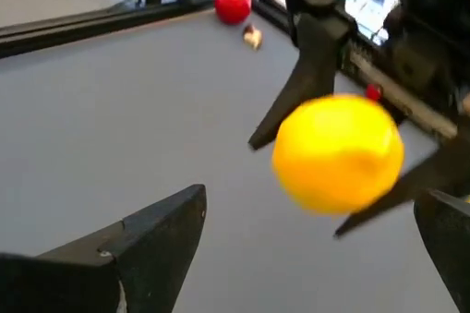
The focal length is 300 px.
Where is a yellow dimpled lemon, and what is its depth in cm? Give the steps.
Position in the image: (339, 146)
Opposite edges: (306, 103), (368, 203)
Size in pixels = sqrt((368 - 306)**2 + (203 - 103)**2) = 118 px
Physical size ~ 5.4 cm
Distance = focal length * physical size / size in pixels = 300 * 5.4 / 118 = 13.7 cm
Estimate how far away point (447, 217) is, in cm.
8.3
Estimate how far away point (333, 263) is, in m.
0.326
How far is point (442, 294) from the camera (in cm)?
8.2
